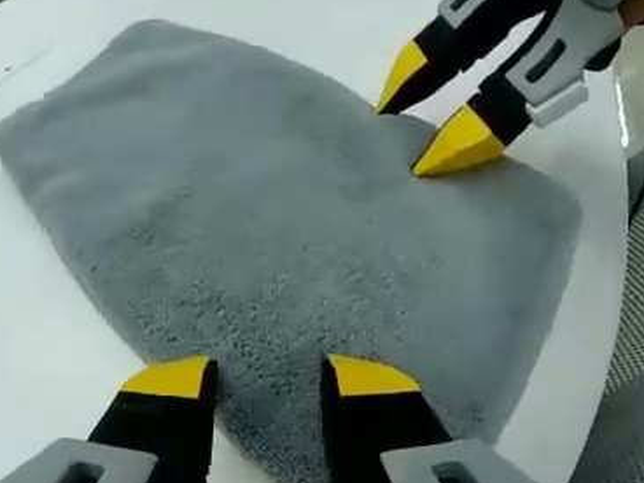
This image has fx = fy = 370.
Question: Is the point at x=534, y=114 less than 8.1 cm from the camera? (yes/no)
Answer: no

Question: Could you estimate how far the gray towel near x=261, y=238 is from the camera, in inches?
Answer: roughly 6.0 in

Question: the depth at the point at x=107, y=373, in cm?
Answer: roughly 13.7 cm

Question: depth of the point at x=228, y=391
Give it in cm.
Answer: roughly 12.4 cm

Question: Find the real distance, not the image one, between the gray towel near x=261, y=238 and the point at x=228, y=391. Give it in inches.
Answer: roughly 2.5 in

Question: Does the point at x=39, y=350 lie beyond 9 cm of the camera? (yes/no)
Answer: yes

